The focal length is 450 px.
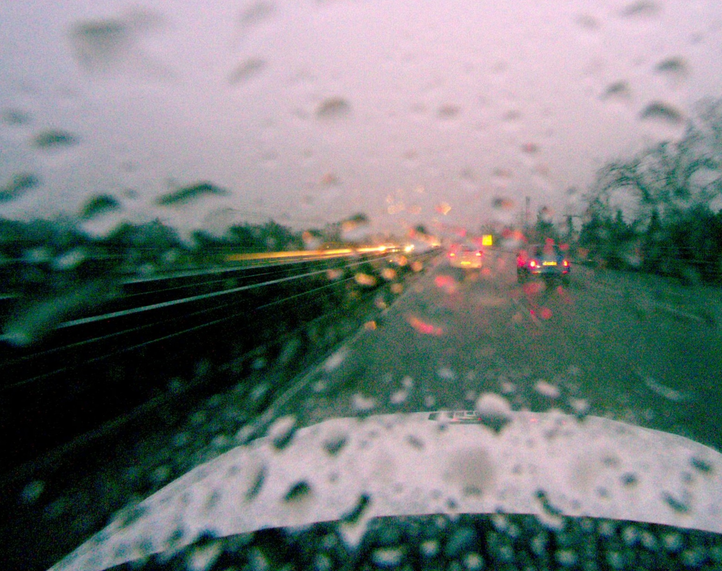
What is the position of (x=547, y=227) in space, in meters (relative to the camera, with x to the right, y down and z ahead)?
(6.38, -1.91, 14.28)

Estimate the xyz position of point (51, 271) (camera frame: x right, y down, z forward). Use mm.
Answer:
(-11719, -702, 20702)

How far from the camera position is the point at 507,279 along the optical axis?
48.6ft

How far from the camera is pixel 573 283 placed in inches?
559

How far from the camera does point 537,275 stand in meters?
14.5

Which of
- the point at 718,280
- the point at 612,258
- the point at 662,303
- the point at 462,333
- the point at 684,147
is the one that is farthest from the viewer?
the point at 684,147

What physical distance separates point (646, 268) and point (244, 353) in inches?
797

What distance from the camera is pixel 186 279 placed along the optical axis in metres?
7.71

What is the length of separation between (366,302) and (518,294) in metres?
5.69

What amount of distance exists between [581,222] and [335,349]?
10.9 metres

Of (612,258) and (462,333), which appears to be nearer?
(462,333)

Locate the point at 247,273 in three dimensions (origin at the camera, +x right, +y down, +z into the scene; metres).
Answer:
(-2.07, -0.26, 9.39)

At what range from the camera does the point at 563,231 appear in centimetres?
1411

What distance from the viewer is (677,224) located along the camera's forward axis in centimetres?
2228

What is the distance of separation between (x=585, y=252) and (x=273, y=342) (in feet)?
37.3

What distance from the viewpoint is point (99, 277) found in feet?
73.1

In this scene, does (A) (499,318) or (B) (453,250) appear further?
(B) (453,250)

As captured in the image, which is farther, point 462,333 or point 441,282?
point 441,282

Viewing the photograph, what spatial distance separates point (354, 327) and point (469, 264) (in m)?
14.0

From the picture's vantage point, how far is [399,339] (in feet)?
24.0

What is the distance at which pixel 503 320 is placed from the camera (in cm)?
852

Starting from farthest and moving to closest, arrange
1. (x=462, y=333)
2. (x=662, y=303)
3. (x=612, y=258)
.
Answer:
(x=612, y=258) > (x=662, y=303) > (x=462, y=333)

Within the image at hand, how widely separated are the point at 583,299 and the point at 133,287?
1271 cm
